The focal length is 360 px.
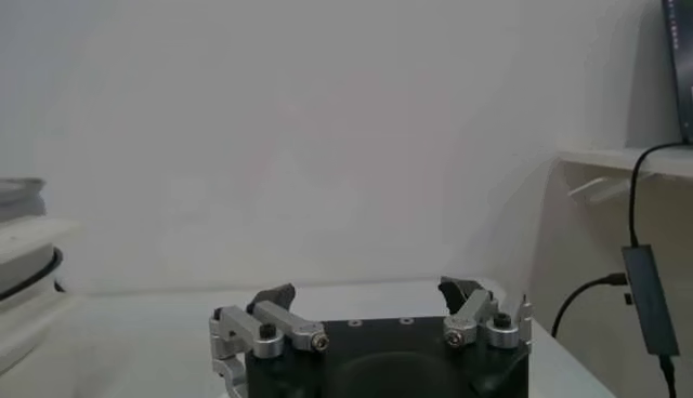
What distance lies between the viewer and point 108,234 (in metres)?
0.579

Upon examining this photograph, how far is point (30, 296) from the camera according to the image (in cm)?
27.2

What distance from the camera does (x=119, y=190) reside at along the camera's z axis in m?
0.566

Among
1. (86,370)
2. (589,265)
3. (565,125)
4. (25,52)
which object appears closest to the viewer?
(86,370)

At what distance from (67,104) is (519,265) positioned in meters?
0.803

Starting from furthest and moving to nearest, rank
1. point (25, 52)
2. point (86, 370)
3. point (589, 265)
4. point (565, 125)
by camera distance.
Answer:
point (589, 265), point (565, 125), point (25, 52), point (86, 370)

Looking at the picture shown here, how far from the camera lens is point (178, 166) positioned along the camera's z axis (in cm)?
56.7

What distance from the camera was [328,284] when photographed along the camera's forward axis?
63.9 centimetres

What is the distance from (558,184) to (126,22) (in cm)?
75.3

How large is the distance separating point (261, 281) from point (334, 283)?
12.7cm

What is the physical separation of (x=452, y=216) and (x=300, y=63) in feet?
1.196

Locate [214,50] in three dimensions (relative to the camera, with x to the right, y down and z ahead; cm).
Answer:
(-20.4, -23.0, 53.6)

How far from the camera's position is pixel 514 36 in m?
0.585

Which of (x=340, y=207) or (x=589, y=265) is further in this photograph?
(x=589, y=265)

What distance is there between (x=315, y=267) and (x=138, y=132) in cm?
35.6

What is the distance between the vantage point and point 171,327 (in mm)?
497

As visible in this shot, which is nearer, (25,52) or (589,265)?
(25,52)

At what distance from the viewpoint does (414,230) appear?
2.095ft

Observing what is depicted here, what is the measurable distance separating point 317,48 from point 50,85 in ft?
1.301

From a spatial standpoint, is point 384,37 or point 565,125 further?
point 565,125

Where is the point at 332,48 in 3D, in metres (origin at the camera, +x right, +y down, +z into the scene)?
(-0.027, -0.240, 0.555)

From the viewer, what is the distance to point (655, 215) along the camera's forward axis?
0.623 m

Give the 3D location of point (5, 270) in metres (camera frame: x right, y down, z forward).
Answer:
(-0.251, 0.049, 0.260)
